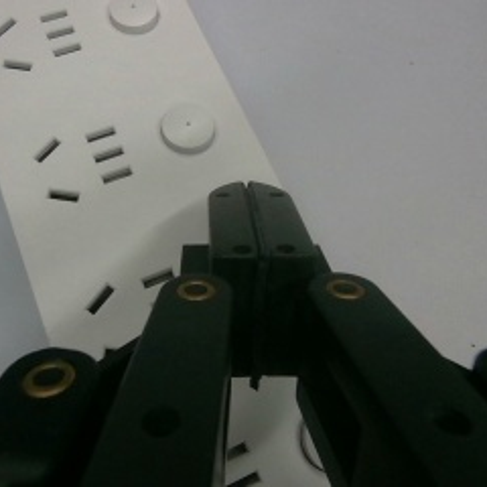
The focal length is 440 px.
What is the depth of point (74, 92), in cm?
12.2
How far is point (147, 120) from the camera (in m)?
0.121
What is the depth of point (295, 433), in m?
0.098
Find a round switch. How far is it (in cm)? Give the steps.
Position in the image: (187, 122)
Edges: (161, 128), (214, 128)
Size in pixels = 214 - 161 = 53 px
True size ~ 1.4 cm
Distance from the camera = focal length * true size / size in pixels = 440 * 1.4 / 53 = 11.6 cm
